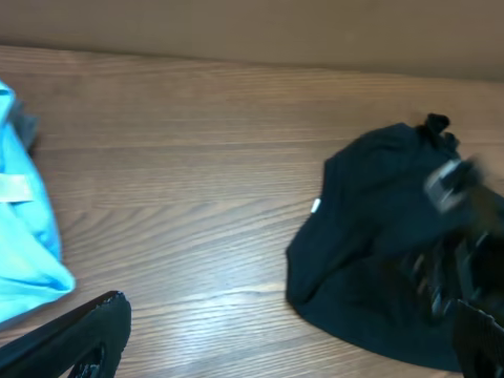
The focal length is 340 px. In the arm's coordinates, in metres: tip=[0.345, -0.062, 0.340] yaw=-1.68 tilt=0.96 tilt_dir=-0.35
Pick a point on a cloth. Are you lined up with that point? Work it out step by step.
Cloth: at (14, 277)
Spot straight below the gripper: (192, 344)
Gap right in the image ≈ -0.159 m
Gap up in the image ≈ 0.045 m
Image right, in the arm's axes = (cos(yaw), sin(yaw)) = (cos(-1.68), sin(-1.68)) = (-0.109, -0.994)
Image up, in the arm's axes = (-sin(yaw), cos(yaw)) = (0.994, -0.109)
Move = gap right × image right + gap up × image up = -0.159 × (-0.109, -0.994) + 0.045 × (0.994, -0.109) = (0.062, 0.153) m
New position = tip + move = (0.345, -0.062) + (0.062, 0.153) = (0.407, 0.091) m
Distance to move = √(0.062² + 0.153²) = 0.165 m
Lined up (within 0.02 m)? 0.165 ≥ 0.02, so no
